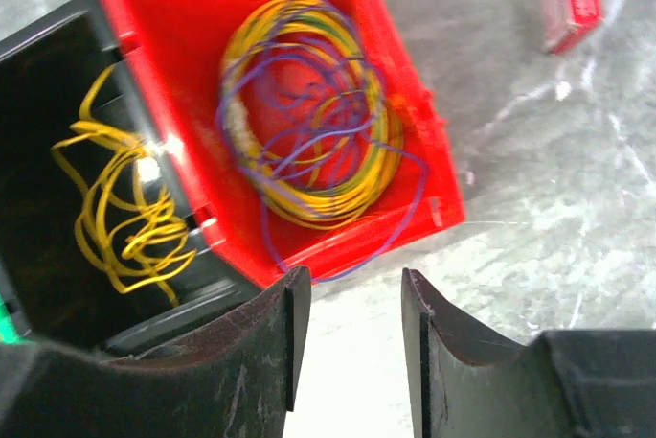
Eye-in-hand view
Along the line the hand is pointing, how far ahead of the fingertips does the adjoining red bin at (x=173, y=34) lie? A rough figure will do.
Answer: The axial distance from the jaws to the adjoining red bin at (x=173, y=34) is 15 cm.
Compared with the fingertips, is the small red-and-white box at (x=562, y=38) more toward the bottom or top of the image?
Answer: The small red-and-white box at (x=562, y=38) is nearer the top of the image than the fingertips.
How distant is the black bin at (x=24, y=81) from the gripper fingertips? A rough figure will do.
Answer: Measured from the fingertips, the black bin at (x=24, y=81) is 22 cm away.
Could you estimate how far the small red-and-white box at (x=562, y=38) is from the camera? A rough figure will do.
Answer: The camera is separated from the small red-and-white box by 23 cm.
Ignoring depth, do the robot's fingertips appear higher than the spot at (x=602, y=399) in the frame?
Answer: Yes.
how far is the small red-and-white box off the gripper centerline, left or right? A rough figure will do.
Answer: Laterally, the small red-and-white box lies away from the gripper tips by 11 cm to the right.
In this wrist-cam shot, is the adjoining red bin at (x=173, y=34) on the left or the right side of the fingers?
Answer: Compared with the jaws, the adjoining red bin at (x=173, y=34) is off to the left.
